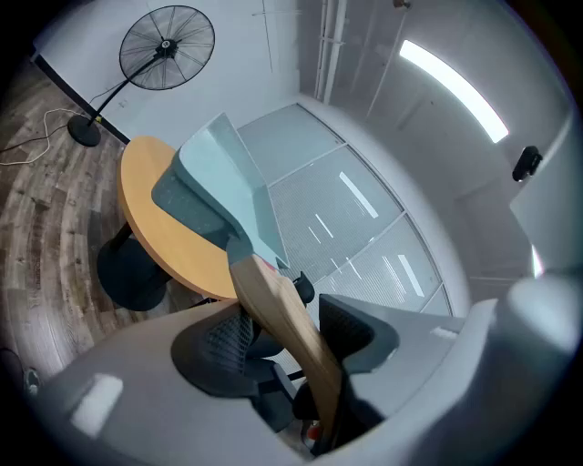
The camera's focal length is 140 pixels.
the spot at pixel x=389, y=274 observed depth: 1.2 metres
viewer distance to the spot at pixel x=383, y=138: 1.6 metres
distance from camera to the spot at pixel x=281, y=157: 1.5 metres
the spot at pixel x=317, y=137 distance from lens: 1.6 metres
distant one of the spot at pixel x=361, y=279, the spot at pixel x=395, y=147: the spot at pixel x=395, y=147
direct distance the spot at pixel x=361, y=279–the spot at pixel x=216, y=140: 1.5 metres
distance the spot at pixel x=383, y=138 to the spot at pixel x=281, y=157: 1.6 metres
